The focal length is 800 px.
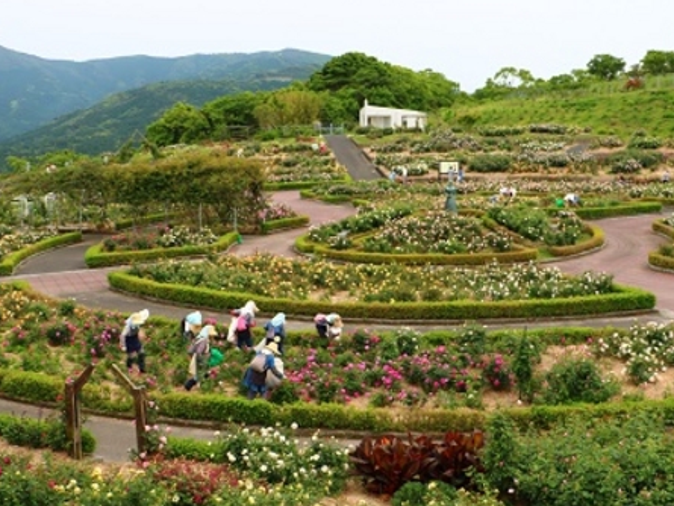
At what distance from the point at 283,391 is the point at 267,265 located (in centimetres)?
1057

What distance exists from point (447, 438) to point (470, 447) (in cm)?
43

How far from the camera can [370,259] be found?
83.6 ft

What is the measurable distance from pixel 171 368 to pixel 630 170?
121 feet

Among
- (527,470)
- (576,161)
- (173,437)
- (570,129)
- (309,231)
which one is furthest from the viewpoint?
(570,129)

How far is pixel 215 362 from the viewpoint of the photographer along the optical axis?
48.9 ft

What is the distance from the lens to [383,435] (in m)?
12.0

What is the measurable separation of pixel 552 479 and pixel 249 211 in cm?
2510

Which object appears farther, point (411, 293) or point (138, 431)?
point (411, 293)

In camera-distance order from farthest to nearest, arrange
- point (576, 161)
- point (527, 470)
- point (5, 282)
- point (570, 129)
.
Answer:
point (570, 129)
point (576, 161)
point (5, 282)
point (527, 470)

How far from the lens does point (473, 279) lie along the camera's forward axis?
21685 mm

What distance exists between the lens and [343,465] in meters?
10.5

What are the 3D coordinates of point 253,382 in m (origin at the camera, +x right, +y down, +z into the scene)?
(-1.40, 2.18, 13.66)

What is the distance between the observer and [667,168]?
148 feet

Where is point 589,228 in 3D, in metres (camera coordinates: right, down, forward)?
(9.29, -0.92, 29.21)

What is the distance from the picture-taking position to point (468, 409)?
12.8 metres

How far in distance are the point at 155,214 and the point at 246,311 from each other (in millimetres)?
22508

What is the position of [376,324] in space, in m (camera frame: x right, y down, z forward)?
(0.97, 1.76, 19.68)

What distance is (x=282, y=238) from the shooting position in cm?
3164

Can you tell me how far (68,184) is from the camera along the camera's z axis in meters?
34.3

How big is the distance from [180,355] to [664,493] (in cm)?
1009

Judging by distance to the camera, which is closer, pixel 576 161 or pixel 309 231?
pixel 309 231

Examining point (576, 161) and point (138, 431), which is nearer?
point (138, 431)
